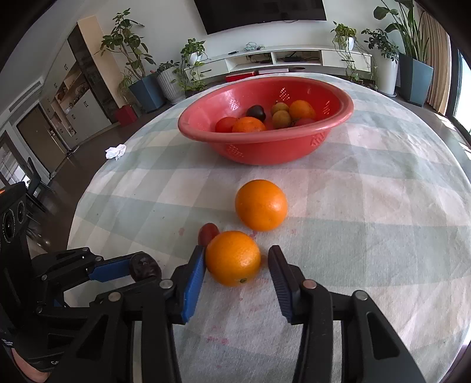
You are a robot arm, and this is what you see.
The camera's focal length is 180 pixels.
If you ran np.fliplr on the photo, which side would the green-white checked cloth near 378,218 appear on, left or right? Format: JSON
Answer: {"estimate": "left"}
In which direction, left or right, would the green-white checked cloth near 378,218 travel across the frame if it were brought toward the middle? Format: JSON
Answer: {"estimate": "left"}
